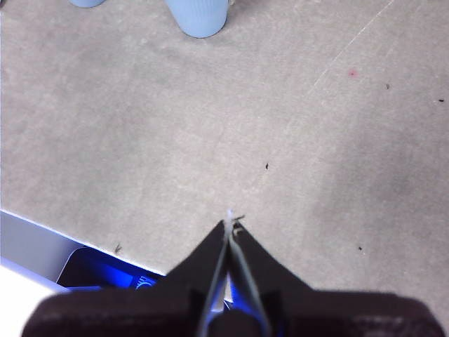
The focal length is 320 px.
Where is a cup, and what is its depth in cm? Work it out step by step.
Location: (200, 17)
Edge pixels: (175, 18), (226, 18)
Apparent size = 226 - 175 = 51 px
Actual size ≈ 5.3 cm
Distance = focal length * actual size / apparent size = 320 * 5.3 / 51 = 33.3 cm
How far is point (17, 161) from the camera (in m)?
0.328
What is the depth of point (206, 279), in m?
0.083
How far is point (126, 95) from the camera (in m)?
0.338
